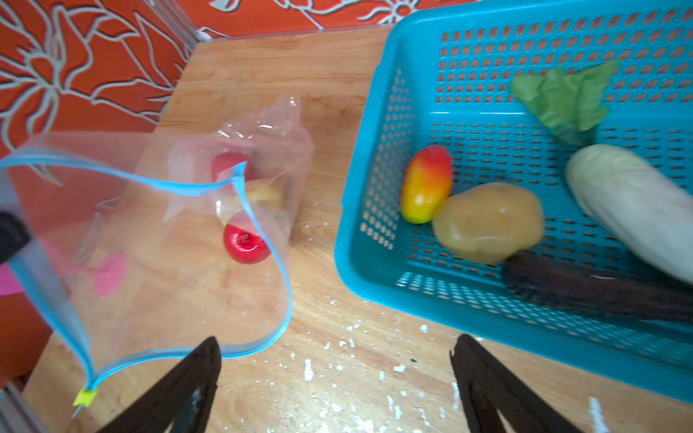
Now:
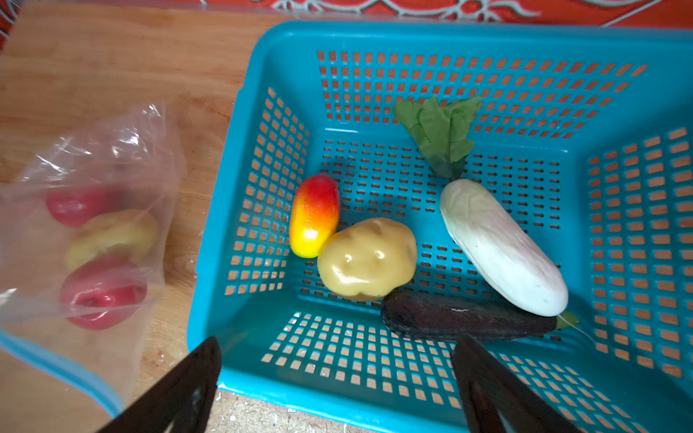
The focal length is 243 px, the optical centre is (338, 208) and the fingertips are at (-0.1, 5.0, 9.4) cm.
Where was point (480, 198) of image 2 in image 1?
[625, 159]
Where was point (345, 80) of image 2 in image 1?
[463, 59]
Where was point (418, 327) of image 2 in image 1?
[551, 288]
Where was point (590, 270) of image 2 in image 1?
out of view
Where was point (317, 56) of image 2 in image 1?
[441, 38]
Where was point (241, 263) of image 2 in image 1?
[371, 209]
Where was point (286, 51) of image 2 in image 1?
[414, 37]
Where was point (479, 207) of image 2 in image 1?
[624, 167]
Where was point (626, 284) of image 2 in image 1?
out of view
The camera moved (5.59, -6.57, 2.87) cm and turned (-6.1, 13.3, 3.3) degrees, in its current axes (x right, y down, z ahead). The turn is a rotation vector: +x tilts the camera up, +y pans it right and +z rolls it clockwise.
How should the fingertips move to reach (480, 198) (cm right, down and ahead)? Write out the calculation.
In image 1: (625, 159)
Lens distortion: small
With the camera's turn undone = (625, 159) rotated by (6.1, -13.3, -3.3) degrees = (520, 132)
Disparity in y = 132 − 198 = -66 px
Pixels from centre = 132 − 208 = -76 px
Depth = (focal length × move down − pixels from centre × move ahead) ÷ disparity = (243 × (-6.57) − (-76) × 2.87) ÷ (-66) = (-1596.51 − (-218.12)) ÷ (-66) = -1378.39 ÷ (-66) = 20.9 cm
Right of the camera = (x − centre x) × depth ÷ focal length = (480 − 338) × 20.9 ÷ 243 = 12.2 cm
Down from the camera = (y − centre y) × depth ÷ focal length = (198 − 208) × 20.9 ÷ 243 = -0.9 cm
Offset = (right, down, depth) − fingertips = (12.2, -0.9, 20.9) − (-0.1, 5.0, 9.4) = (12.3, -5.9, 11.5) cm
Between the fingers? no
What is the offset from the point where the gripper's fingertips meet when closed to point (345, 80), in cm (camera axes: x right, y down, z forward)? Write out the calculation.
In image 1: (463, 59)
Lens distortion: small
With the camera's turn undone = (463, 59) rotated by (6.1, -13.3, -3.3) degrees = (395, 30)
Disparity in x = 395 − 345 = 50 px
Pixels from centre = 395 − 338 = 57 px
Depth = (focal length × move right − pixels from centre × move ahead) ÷ disparity = (243 × 5.59 − 57 × 2.87) ÷ 50 = (1358.37 − 163.59) ÷ 50 = 1194.78 ÷ 50 = 23.9 cm
Right of the camera ≈ 0.7 cm
Down from the camera ≈ -11.9 cm
Offset = (right, down, depth) − fingertips = (0.7, -11.9, 23.9) − (-0.1, 5.0, 9.4) = (0.8, -16.9, 14.5) cm
Between the fingers? no
